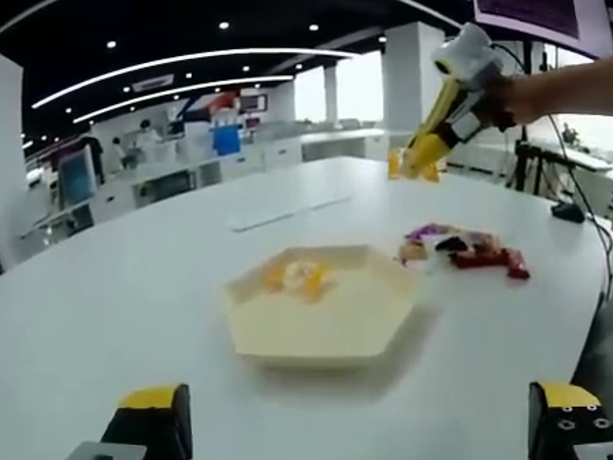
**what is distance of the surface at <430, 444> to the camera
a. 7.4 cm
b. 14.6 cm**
b

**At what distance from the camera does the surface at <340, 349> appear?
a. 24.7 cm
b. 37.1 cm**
a

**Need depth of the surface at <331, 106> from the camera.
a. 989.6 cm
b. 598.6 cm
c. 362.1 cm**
b

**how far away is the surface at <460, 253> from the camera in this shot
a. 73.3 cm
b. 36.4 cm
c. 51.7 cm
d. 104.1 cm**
b

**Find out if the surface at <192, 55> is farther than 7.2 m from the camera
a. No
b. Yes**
a

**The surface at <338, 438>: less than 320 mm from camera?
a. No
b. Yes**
b

